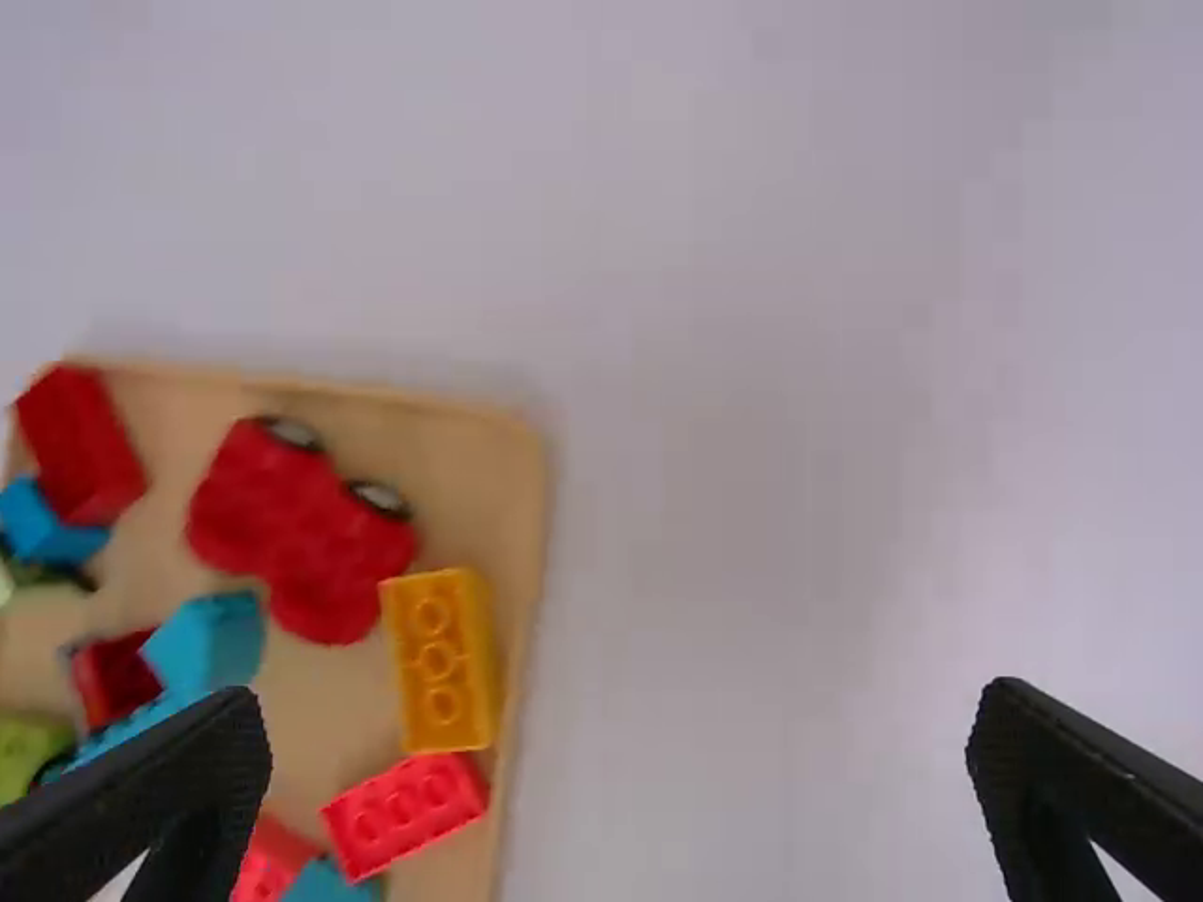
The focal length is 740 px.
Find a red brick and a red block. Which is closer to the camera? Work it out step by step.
Red brick: at (405, 810), depth ~ 27.9 cm
Red block: at (81, 442), depth ~ 31.6 cm
Compare the depths: 27.9 < 31.6
Closer to the camera: red brick
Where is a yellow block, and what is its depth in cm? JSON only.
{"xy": [442, 658], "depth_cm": 26.8}
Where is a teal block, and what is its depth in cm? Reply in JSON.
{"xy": [211, 639], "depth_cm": 28.0}
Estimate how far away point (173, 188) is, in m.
0.340
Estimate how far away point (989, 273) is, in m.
0.247
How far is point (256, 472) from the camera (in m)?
0.285
